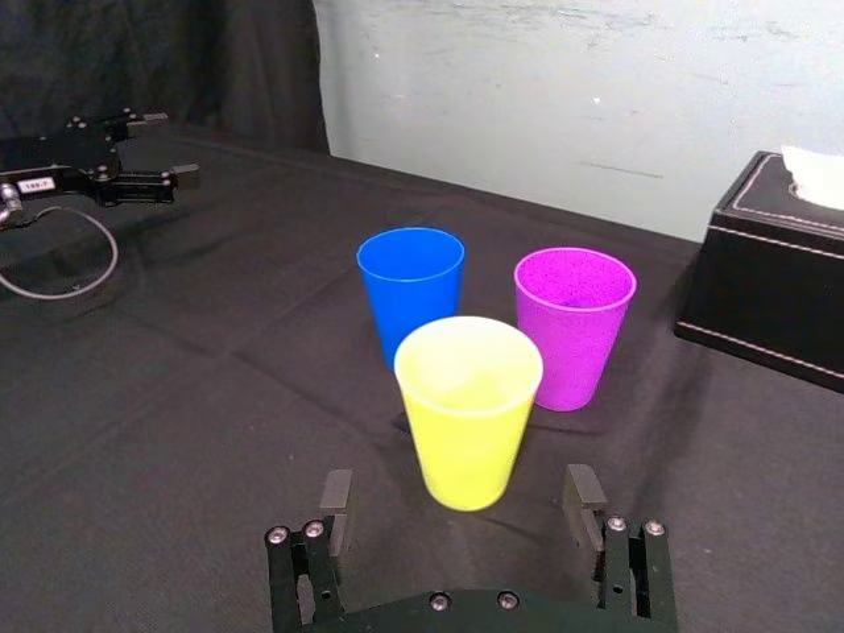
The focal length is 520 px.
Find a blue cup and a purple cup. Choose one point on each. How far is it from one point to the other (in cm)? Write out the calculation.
Blue cup: pixel (412, 267), depth: about 34.7 cm
Purple cup: pixel (575, 293), depth: about 31.6 cm
Gap across the image: about 10.2 cm
Depth gap = 34.7 - 31.6 = 3.1 cm
Total distance = sqrt(gap across the image^2 + depth gap^2) = sqrt(10.2^2 + 3.1^2) = 10.7 cm
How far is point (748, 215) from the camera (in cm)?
29.8
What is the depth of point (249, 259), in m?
0.474
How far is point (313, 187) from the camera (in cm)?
60.6
